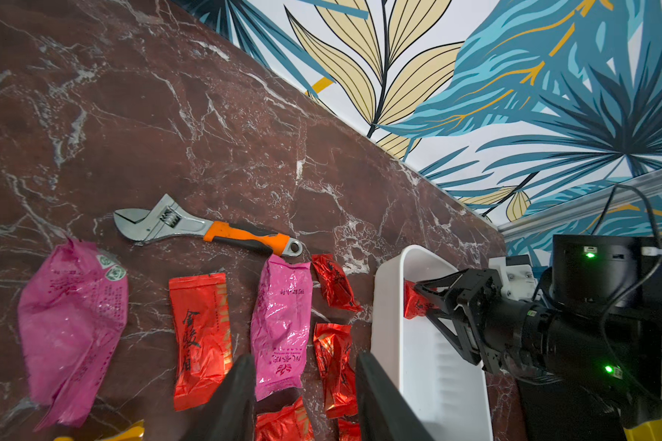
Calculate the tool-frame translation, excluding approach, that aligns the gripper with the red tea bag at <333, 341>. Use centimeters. 3.5 to the right, 16.6 down
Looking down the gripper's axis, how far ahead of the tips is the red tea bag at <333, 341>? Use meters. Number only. 0.144
